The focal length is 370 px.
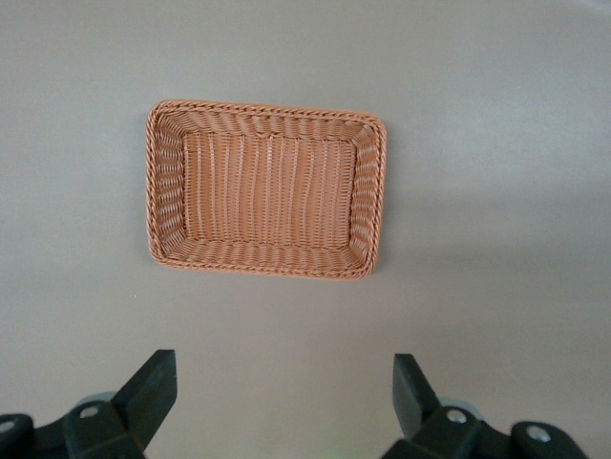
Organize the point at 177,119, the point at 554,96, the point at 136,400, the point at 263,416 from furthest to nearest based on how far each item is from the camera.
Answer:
1. the point at 263,416
2. the point at 554,96
3. the point at 177,119
4. the point at 136,400

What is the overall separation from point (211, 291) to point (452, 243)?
413 mm

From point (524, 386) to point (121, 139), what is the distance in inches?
31.93

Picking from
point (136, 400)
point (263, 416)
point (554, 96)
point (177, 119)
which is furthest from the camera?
point (263, 416)

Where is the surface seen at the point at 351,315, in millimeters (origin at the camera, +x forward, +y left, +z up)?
(636, -74, -140)

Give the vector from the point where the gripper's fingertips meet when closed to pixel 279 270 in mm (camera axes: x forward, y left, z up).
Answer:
(395, 34, 7)

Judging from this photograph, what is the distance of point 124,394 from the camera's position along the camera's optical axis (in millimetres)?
116

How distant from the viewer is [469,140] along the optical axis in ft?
1.93

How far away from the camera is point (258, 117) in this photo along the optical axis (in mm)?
534

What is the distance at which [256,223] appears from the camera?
23.82 inches

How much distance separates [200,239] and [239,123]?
197 mm

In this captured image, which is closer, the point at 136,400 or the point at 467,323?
the point at 136,400

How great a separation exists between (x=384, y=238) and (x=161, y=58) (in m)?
0.45

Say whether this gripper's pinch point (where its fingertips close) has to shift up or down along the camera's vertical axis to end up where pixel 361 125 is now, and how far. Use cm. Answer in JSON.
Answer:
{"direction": "up", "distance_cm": 21.7}

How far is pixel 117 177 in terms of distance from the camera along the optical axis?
0.60m

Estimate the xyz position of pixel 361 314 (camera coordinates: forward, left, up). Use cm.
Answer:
(63.6, -9.1, -13.8)

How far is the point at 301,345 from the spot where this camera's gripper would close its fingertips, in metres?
0.50

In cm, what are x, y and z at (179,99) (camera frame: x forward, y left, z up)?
(52.0, 18.1, 18.8)

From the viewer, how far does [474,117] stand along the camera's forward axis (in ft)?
1.91

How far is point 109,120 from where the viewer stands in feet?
1.91

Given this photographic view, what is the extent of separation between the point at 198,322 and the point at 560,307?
0.63 metres

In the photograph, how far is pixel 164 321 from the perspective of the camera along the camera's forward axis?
63.7 centimetres

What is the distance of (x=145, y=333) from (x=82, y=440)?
1.982ft

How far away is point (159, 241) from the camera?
558 mm

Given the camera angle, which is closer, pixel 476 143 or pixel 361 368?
pixel 476 143

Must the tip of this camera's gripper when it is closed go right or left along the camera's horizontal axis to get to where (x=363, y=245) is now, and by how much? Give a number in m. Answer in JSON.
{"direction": "right", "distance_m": 0.094}
